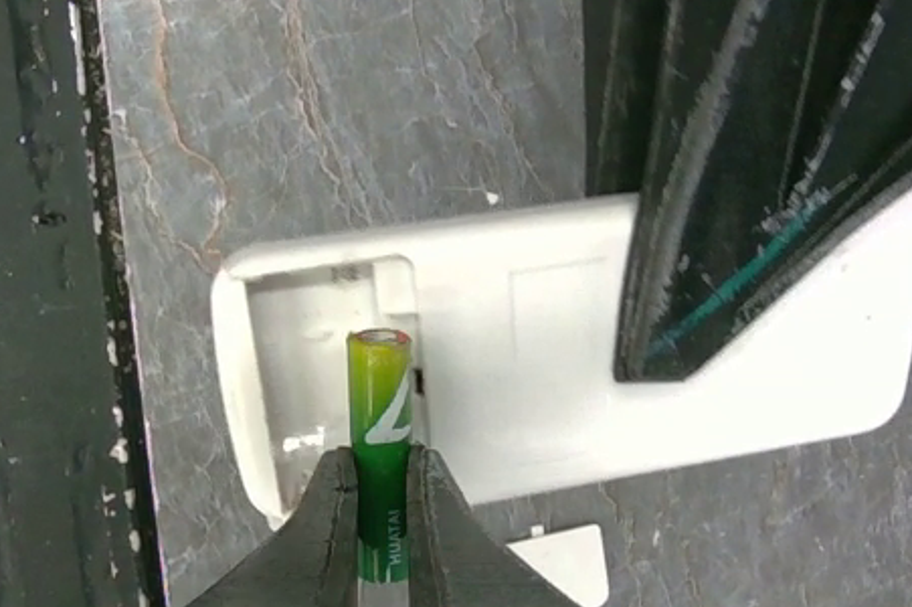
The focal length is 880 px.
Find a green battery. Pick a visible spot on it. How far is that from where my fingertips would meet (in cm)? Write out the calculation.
Where the fingertips would meet: at (385, 465), depth ≈ 14.9 cm
Green battery: at (377, 347), depth ≈ 13.0 cm
Forward = object depth − fingertip depth = 13.0 − 14.9 = -1.9 cm
Right of the fingertips ≈ -0.1 cm
Down from the fingertips ≈ -2.0 cm
Total distance = √(forward² + right² + down²) = √((-1.9)² + (-0.1)² + (-2.0)²) = 2.8 cm
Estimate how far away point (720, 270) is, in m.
0.148
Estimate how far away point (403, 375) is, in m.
0.133
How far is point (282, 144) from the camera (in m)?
0.284
